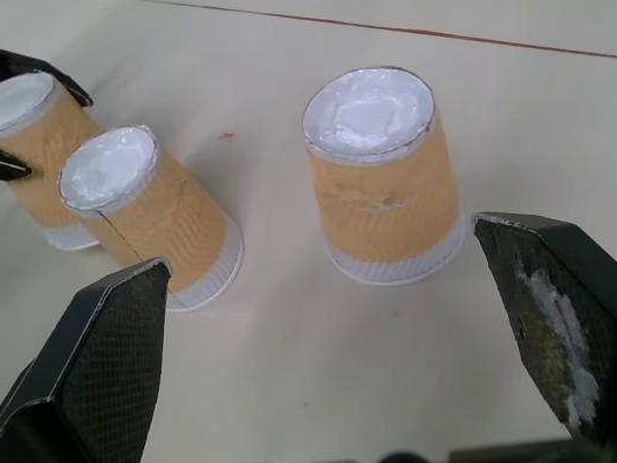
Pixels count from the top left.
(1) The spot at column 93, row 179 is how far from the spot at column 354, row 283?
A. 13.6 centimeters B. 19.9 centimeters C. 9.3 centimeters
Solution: A.
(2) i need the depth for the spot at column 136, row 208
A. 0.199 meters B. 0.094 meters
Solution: A.
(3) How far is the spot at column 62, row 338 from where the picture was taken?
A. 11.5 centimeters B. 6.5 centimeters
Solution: B.
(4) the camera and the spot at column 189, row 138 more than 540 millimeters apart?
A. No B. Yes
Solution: A.
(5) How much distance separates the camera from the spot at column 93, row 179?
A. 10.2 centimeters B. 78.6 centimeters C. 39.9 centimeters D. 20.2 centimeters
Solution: D.
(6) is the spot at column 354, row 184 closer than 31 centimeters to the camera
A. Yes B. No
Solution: A.
